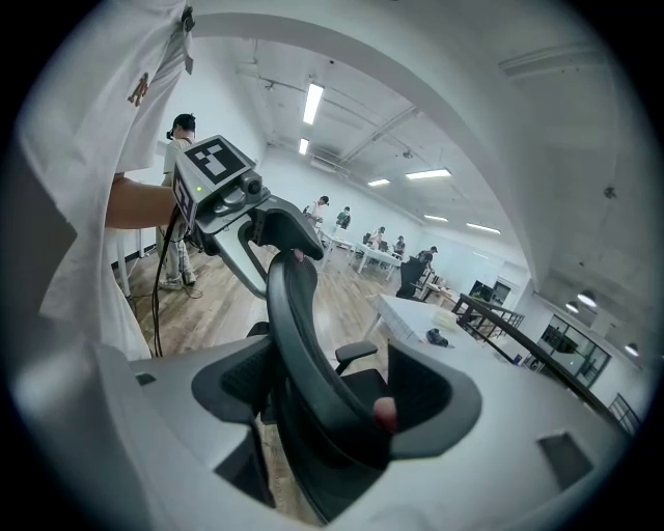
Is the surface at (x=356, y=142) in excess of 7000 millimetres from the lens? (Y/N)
N
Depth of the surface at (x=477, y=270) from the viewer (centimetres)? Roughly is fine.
419
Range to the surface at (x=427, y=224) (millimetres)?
6071
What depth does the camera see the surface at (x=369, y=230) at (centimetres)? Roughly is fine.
595
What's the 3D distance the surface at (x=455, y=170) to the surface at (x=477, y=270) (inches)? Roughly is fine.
134
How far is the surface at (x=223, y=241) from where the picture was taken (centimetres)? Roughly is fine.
15
